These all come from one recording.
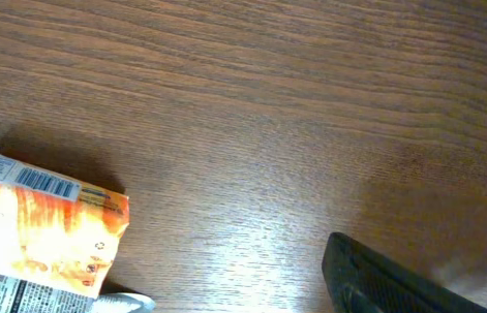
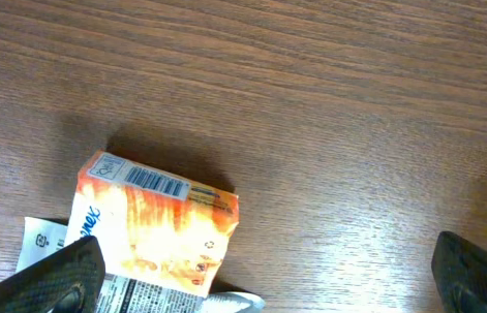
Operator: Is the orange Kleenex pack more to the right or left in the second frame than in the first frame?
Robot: right
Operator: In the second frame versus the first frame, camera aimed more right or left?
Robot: left
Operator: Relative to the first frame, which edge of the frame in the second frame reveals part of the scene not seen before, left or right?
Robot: left
